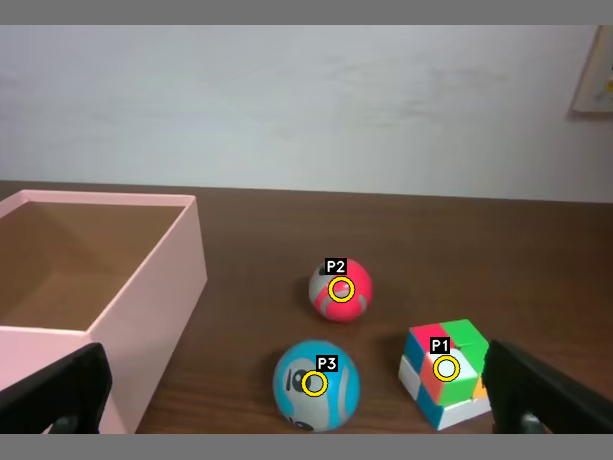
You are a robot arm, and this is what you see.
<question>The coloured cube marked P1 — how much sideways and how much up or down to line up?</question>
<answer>10.6 centimeters to the right; 11.5 centimeters down.</answer>
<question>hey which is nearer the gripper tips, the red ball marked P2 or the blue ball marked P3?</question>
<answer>The blue ball.</answer>
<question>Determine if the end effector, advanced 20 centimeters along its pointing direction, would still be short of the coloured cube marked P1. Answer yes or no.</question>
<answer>No.</answer>
